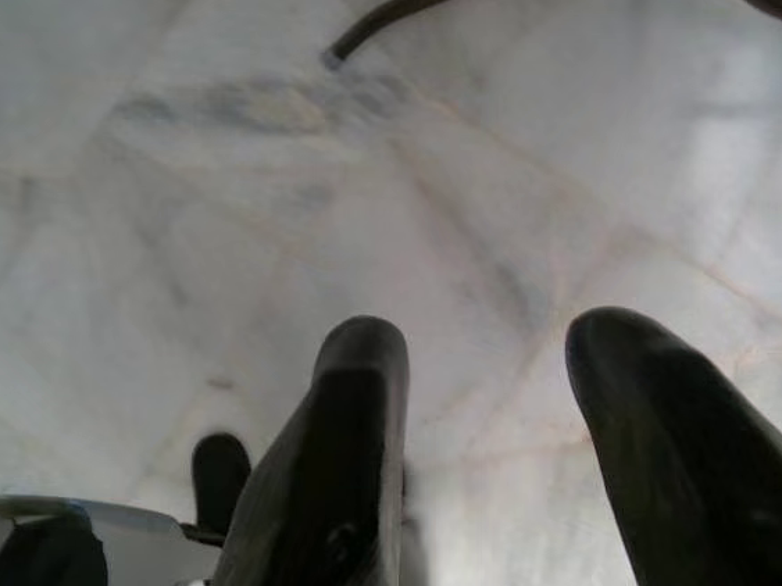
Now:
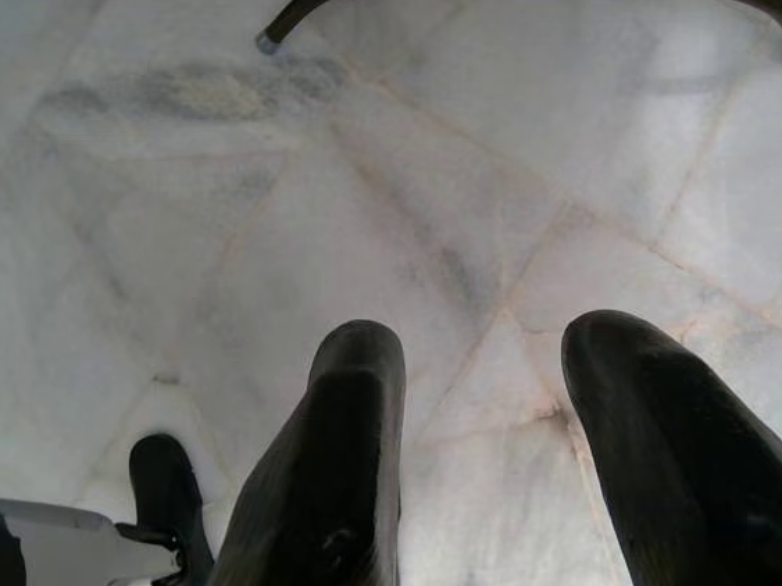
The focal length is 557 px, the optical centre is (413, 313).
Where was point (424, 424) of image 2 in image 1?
[473, 439]
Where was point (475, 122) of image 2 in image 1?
[534, 142]
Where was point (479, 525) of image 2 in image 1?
[525, 543]
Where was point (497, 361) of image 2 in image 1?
[549, 380]
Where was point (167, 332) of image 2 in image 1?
[224, 337]
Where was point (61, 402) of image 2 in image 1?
[119, 400]
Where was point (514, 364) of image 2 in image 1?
[566, 383]
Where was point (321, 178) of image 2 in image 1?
[380, 192]
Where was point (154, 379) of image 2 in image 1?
[209, 383]
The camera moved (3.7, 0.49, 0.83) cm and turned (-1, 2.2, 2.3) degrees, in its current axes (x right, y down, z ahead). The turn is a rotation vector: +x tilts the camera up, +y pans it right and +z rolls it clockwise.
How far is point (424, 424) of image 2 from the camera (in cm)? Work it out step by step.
Same point in image 1: (473, 439)
Lens distortion: small
With the camera's turn undone = (473, 439) rotated by (1, -2.2, -2.3) degrees = (456, 426)
Disparity in x = 456 − 424 = 32 px
Pixels from centre = 456 − 413 = 43 px
Depth = (focal length × move right − pixels from centre × move ahead) / disparity = (557 × 3.7 − 43 × 0.83) / 32 = (2060.9 − 35.69) / 32 = 2025.21 / 32 = 63.3 cm
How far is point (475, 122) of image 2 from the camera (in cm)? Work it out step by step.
Same point in image 1: (534, 142)
Lens distortion: small
With the camera's turn undone = (534, 142) rotated by (1, -2.2, -2.3) degrees = (505, 128)
Disparity in x = 505 − 475 = 30 px
Pixels from centre = 505 − 413 = 92 px
Depth = (focal length × move right − pixels from centre × move ahead) / disparity = (557 × 3.7 − 92 × 0.83) / 30 = (2060.9 − 76.36) / 30 = 1984.54 / 30 = 66.2 cm
